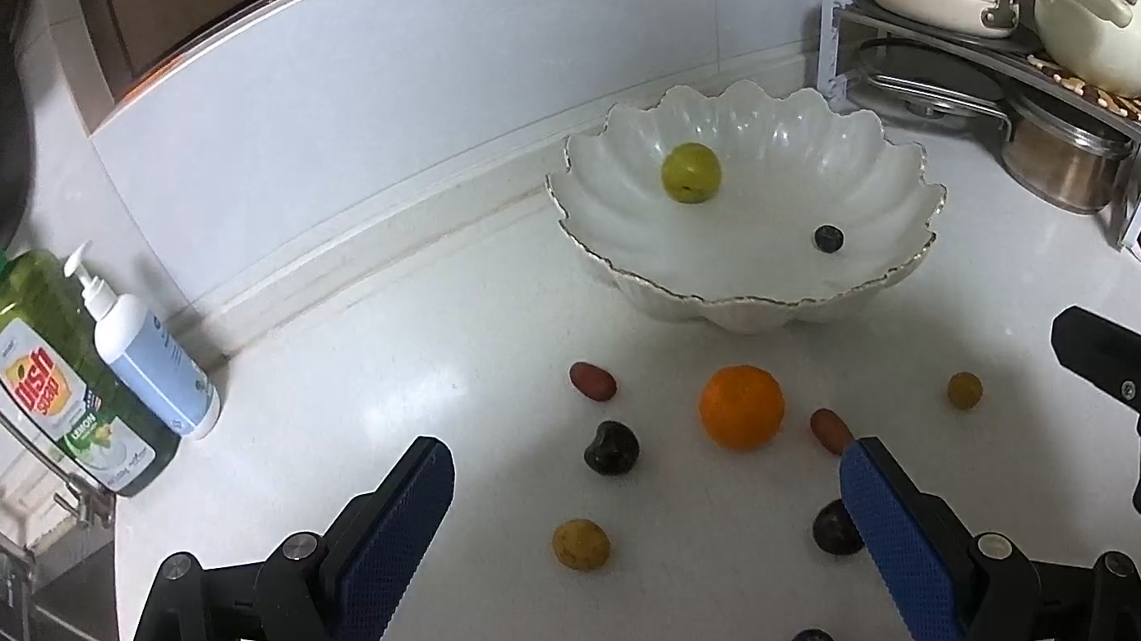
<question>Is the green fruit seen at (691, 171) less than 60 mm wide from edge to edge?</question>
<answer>Yes</answer>
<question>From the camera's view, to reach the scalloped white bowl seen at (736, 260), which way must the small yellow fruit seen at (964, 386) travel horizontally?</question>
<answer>Left</answer>
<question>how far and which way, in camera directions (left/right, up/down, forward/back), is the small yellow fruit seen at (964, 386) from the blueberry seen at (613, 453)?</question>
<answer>205 mm right, then 27 mm up, then 4 mm forward</answer>
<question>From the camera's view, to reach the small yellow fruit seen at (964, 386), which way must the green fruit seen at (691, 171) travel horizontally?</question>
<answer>Right</answer>
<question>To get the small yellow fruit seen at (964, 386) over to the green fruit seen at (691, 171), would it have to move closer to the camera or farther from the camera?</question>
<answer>Farther</answer>
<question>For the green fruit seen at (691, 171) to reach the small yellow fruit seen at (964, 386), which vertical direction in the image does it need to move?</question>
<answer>Down</answer>
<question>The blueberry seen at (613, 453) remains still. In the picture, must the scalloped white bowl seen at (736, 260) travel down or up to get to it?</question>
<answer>Down</answer>
